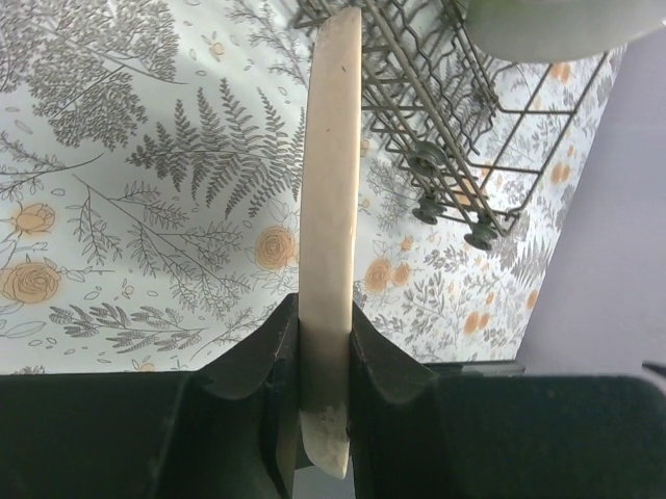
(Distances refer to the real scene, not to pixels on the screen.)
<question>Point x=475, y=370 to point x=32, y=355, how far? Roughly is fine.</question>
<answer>About 62 cm.</answer>
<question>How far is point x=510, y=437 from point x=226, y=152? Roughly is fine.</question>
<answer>About 30 cm.</answer>
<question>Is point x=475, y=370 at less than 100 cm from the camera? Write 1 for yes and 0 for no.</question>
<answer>1</answer>
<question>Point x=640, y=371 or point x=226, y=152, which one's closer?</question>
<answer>Point x=226, y=152.</answer>
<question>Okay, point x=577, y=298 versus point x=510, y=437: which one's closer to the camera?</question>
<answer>Point x=510, y=437.</answer>
